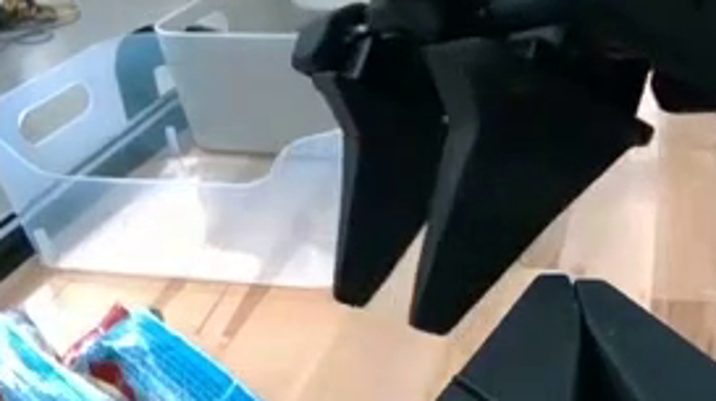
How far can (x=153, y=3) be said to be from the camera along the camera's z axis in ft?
14.070

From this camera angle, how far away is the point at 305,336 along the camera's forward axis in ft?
1.276

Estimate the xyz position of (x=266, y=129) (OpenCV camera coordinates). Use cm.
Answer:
(-5.5, -4.5, 55.4)

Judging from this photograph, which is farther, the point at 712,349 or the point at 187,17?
the point at 187,17

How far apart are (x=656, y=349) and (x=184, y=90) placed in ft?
1.636

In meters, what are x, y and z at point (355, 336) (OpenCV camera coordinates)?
(0.000, 0.060, 0.385)

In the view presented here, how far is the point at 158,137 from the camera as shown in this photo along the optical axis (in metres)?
0.567

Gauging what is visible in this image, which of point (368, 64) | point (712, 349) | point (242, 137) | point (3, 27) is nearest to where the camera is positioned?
point (368, 64)

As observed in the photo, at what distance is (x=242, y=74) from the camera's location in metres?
0.531

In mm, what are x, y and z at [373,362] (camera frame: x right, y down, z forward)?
(8, 69, 366)

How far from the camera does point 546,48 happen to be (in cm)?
21.4

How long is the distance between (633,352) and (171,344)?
11.51 inches

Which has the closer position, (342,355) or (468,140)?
(468,140)

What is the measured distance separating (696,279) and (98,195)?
0.950 feet

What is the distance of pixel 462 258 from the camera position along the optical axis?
233mm

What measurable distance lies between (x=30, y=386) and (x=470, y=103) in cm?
22.0

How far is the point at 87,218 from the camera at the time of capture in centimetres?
45.1

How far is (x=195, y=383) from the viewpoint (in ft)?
1.100

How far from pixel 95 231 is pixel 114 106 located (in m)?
0.120

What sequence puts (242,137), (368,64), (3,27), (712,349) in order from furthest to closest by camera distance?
(3,27) > (242,137) > (712,349) > (368,64)

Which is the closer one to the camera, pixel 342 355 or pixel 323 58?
pixel 323 58

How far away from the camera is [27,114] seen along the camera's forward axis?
1.605 feet

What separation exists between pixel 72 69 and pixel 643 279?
1.125 ft
